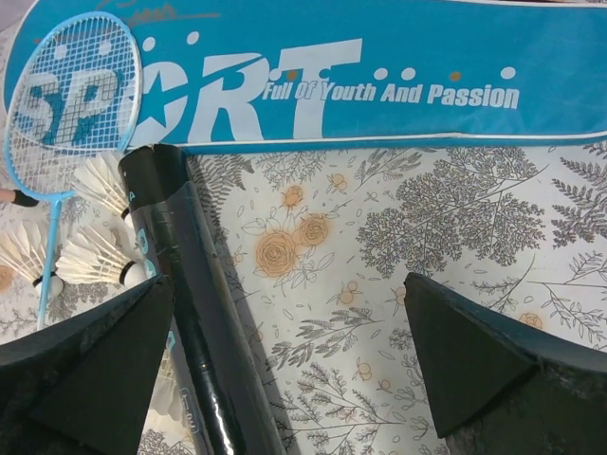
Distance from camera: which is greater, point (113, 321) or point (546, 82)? Point (546, 82).
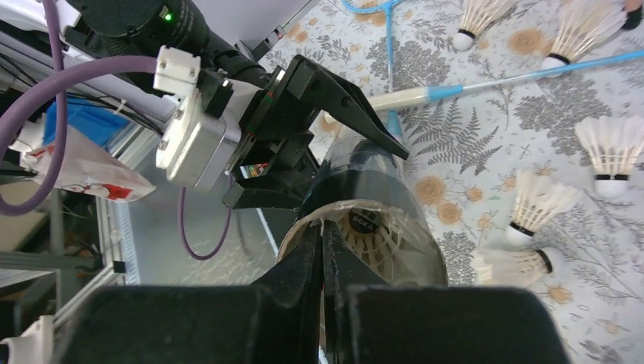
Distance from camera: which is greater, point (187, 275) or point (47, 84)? Point (187, 275).
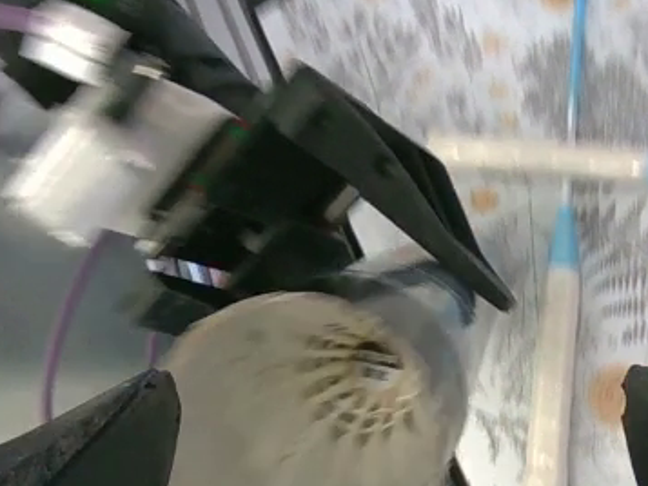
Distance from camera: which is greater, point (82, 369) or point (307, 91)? Point (82, 369).
